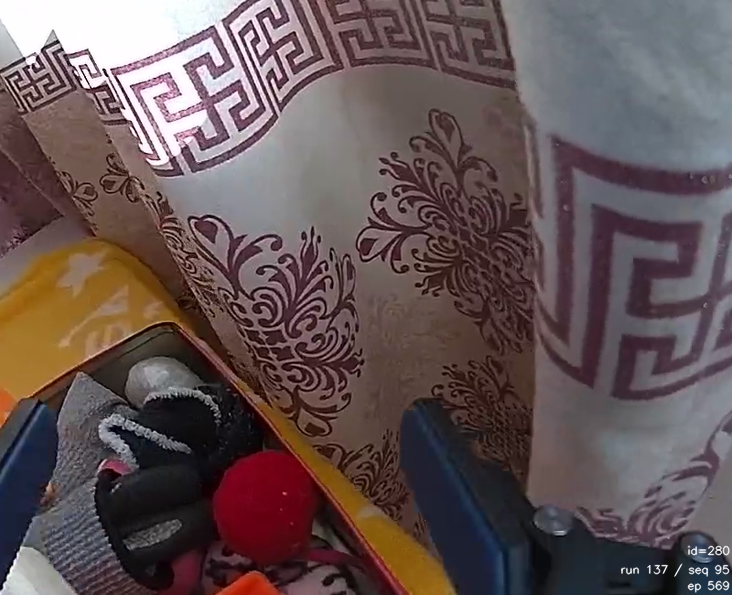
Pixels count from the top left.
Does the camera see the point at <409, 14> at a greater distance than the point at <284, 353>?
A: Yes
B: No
B

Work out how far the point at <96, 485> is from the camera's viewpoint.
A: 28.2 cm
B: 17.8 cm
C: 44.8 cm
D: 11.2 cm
B

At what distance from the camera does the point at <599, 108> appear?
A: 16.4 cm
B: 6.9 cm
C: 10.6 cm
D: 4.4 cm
B

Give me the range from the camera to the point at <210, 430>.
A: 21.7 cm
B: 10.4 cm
A

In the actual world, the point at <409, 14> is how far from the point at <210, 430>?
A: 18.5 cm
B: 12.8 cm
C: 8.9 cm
A

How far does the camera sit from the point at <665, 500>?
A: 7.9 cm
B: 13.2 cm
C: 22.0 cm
B

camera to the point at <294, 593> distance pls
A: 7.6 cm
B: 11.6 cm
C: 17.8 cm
C

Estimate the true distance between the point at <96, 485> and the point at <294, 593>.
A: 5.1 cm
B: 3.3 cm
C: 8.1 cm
C

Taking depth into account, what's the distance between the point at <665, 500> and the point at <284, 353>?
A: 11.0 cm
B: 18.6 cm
B

